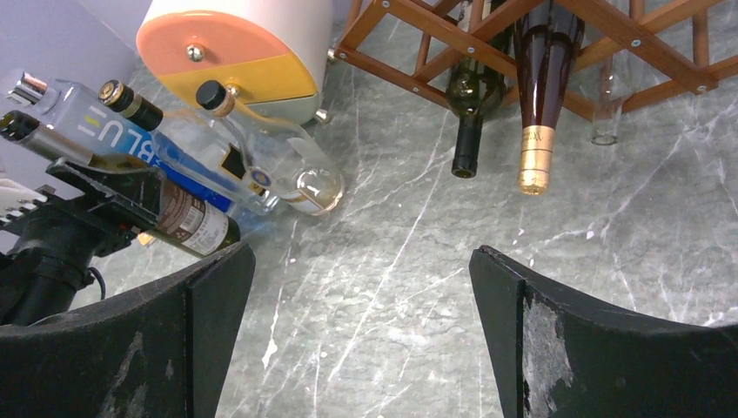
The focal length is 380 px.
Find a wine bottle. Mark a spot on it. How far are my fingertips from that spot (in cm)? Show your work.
Where the fingertips would meet: pixel (361, 254), depth ≈ 14.9 cm
Wine bottle: pixel (293, 170), depth ≈ 45.9 cm
Forward = object depth - fingertip depth = 45.9 - 14.9 = 31.0 cm
Right of the fingertips ≈ -9.4 cm
Down from the fingertips ≈ -6.3 cm
Distance = sqrt(forward^2 + right^2 + down^2) = sqrt(31.0^2 + (-9.4)^2 + (-6.3)^2) = 33.0 cm
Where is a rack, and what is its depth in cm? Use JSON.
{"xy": [628, 30], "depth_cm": 34.1}
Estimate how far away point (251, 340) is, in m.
0.535
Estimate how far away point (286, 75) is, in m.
0.494
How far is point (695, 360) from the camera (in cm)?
4.7
